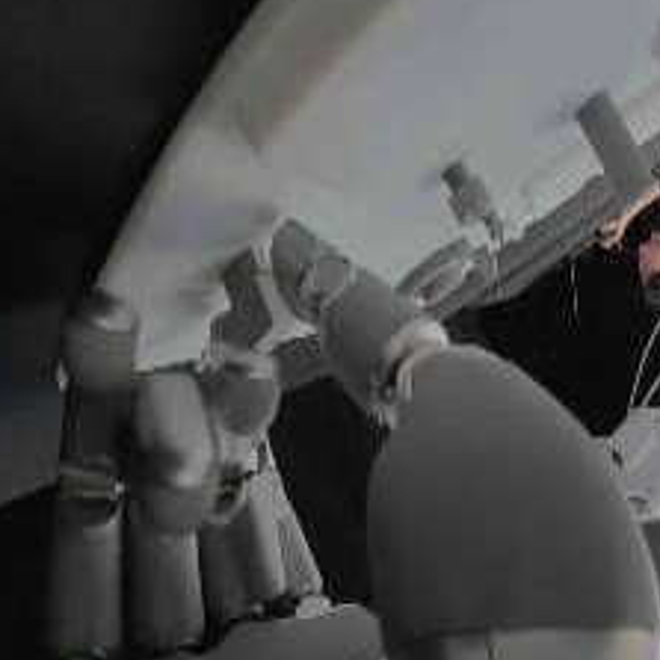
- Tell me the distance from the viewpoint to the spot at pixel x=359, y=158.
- 92 millimeters
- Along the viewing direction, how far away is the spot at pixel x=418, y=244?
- 228 millimeters
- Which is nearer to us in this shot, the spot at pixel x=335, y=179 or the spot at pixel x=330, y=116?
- the spot at pixel x=330, y=116
